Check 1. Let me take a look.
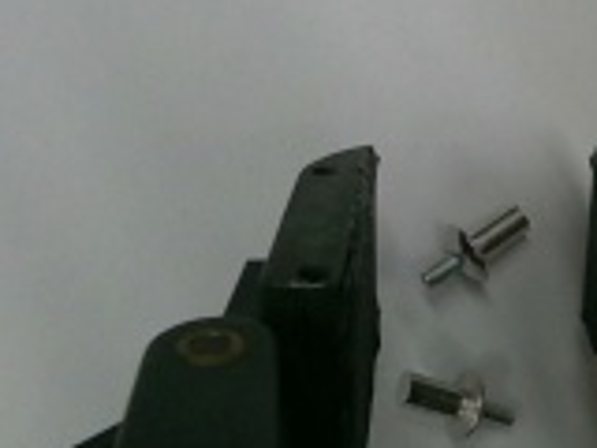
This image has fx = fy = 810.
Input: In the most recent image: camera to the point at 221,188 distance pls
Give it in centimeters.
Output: ~12.5 cm
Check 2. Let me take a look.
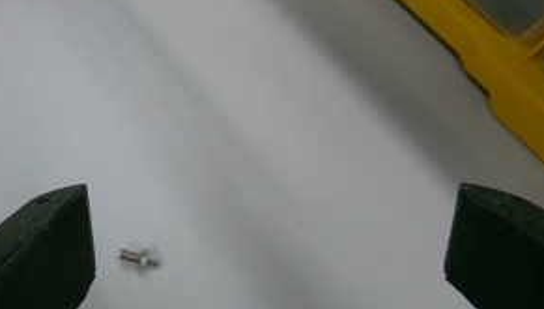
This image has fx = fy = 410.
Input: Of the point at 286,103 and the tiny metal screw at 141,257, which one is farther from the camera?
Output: the point at 286,103
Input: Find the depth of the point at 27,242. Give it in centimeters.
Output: ~6.6 cm
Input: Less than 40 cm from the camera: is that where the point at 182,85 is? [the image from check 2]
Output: yes
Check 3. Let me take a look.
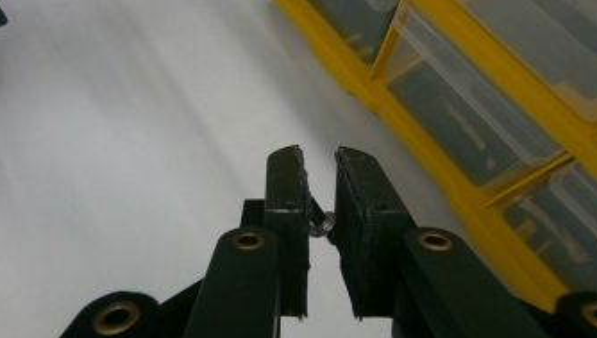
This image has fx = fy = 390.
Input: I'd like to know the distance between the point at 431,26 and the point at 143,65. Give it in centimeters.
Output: ~22.4 cm
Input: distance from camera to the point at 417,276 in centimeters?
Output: ~6.6 cm
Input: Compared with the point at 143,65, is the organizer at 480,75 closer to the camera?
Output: yes
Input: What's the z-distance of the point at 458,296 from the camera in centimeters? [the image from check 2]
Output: ~17.6 cm
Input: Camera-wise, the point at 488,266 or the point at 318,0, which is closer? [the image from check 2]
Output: the point at 488,266
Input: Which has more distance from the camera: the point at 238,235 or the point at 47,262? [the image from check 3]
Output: the point at 47,262
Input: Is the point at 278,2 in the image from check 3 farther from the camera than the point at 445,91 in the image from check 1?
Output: yes
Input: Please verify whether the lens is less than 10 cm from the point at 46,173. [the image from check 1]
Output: no
